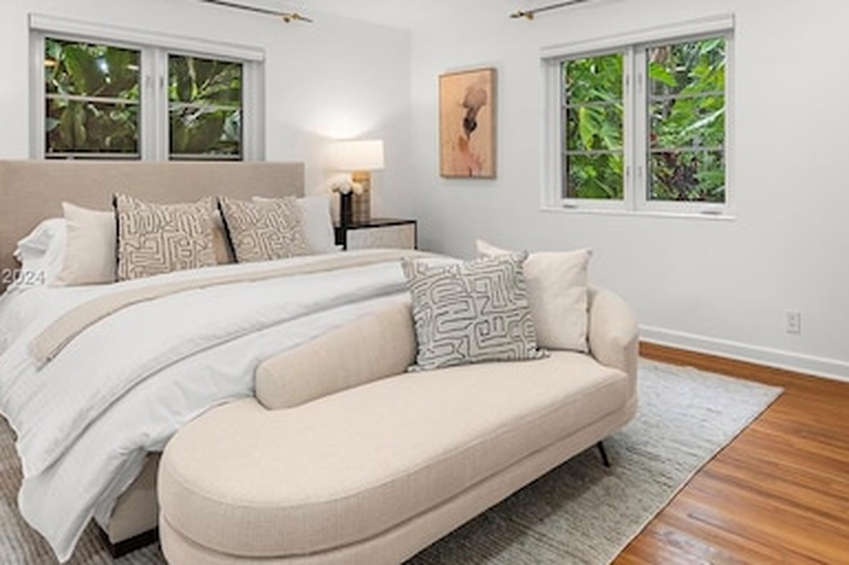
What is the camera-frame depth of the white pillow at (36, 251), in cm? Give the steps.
Opposite edges: (45, 219), (45, 285)
True size parallel to the image plane: about 32.8 cm
Apparent size = 285 - 219 = 66 px
Focal length: about 670 px
Depth = focal length * true size / apparent size = 670 * 32.8 / 66 = 333.0 cm
